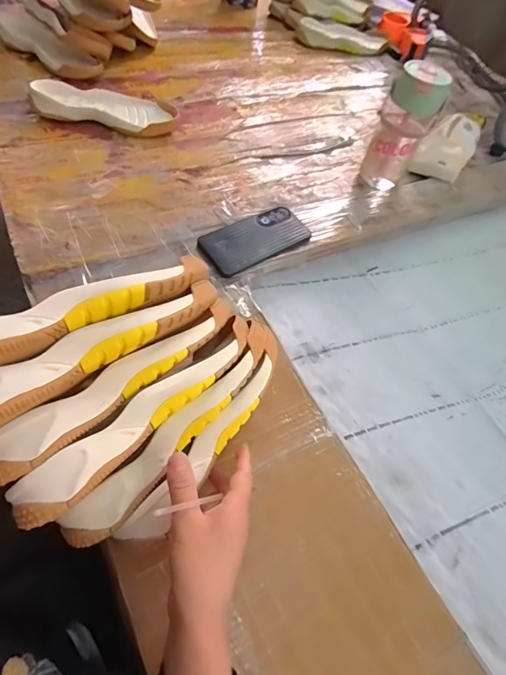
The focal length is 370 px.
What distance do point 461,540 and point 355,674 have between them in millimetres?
195

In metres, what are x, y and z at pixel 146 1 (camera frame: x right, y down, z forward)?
(-0.216, -0.682, 0.755)

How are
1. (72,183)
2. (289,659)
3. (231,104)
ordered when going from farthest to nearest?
(231,104), (72,183), (289,659)

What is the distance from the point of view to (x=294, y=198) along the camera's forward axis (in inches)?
25.75

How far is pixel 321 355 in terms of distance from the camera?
531mm

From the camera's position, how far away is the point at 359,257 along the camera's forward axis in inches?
26.09

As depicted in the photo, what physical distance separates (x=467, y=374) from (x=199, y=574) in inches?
19.01

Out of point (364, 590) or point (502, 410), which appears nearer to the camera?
point (364, 590)

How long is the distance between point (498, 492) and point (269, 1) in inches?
56.00

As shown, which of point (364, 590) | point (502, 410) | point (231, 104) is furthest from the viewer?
point (231, 104)

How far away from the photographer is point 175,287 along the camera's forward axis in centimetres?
32.2

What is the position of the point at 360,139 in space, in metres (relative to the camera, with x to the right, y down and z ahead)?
(0.230, -0.423, 0.794)

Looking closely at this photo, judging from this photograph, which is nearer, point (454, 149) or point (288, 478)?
point (288, 478)

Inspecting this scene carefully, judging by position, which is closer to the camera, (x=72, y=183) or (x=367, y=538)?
(x=367, y=538)

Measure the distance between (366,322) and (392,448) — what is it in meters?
0.201

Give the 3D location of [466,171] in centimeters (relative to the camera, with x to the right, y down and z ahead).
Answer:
(43.2, -33.7, 75.4)

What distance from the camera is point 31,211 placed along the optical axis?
1.761ft

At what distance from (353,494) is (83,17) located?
38.10 inches

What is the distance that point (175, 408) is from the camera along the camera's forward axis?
301mm

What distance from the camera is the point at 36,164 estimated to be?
591 millimetres

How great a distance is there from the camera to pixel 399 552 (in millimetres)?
367

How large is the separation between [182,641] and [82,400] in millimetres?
173

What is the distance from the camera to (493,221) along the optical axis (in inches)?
30.53
